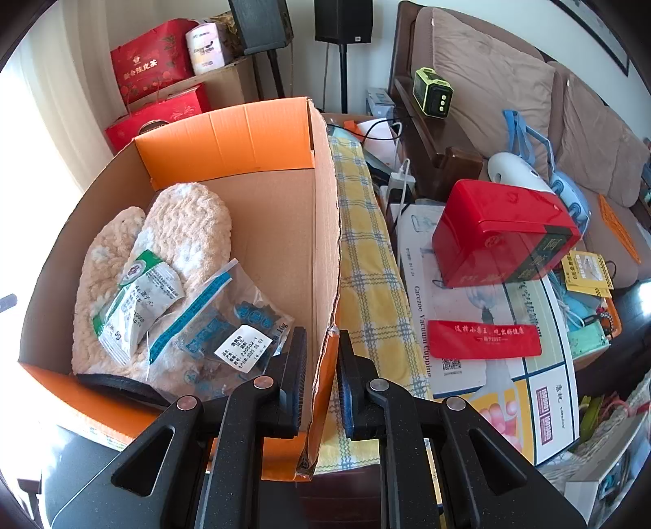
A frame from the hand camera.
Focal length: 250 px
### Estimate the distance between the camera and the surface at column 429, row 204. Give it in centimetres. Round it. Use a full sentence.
The camera sees the surface at column 429, row 204 at a depth of 36 centimeters.

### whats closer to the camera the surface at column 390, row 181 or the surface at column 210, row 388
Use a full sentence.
Between the surface at column 390, row 181 and the surface at column 210, row 388, the one more in the foreground is the surface at column 210, row 388.

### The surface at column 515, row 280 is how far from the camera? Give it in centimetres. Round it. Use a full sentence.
In this image, the depth of the surface at column 515, row 280 is roughly 28 centimeters.

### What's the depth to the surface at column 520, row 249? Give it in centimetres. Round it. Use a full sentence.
From the lens, the surface at column 520, row 249 is about 22 centimeters away.

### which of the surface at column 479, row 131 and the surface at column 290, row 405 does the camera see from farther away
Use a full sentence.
Between the surface at column 479, row 131 and the surface at column 290, row 405, the one lying at greater depth is the surface at column 479, row 131.

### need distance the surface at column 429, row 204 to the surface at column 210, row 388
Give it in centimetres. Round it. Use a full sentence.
The surface at column 429, row 204 and the surface at column 210, row 388 sit about 38 centimeters from each other.

